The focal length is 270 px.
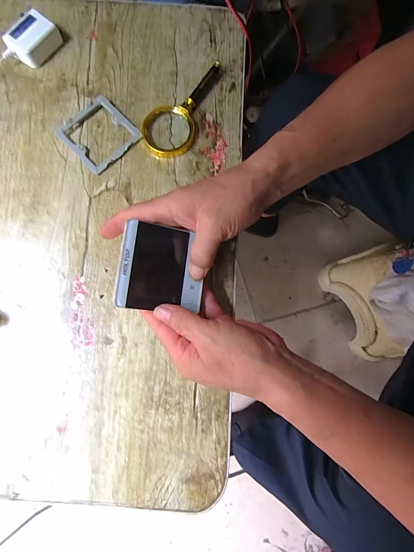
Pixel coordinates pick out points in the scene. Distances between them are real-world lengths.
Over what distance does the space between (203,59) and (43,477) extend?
0.572 m

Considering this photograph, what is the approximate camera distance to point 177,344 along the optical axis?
258mm

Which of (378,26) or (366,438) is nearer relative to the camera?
(366,438)

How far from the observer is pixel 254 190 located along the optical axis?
25.4cm

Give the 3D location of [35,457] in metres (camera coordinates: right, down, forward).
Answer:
(-0.190, 0.201, 0.304)

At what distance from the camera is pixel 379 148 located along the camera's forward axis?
0.316 metres

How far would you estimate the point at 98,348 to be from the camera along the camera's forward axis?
32.5 centimetres

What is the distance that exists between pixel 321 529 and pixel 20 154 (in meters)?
0.590

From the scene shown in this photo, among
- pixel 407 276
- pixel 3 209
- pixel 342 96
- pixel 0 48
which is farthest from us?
pixel 407 276

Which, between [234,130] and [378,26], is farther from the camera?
[378,26]

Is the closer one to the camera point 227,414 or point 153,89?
point 227,414

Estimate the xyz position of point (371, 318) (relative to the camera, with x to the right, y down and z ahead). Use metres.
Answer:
(0.408, 0.106, 0.683)

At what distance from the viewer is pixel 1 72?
38.6 cm

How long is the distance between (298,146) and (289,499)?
462 mm

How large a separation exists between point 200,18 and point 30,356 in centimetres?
52.9

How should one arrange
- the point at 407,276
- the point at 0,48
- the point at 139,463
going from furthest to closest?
the point at 407,276 → the point at 0,48 → the point at 139,463

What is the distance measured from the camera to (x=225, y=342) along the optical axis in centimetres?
22.9

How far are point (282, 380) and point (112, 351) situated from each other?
0.655ft

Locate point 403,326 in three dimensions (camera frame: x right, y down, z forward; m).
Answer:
(0.414, 0.106, 0.580)

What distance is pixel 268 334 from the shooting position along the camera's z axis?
0.260 m

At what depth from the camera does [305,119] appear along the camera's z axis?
277mm

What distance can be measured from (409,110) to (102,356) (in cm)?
43.6

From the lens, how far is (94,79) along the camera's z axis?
15.40 inches
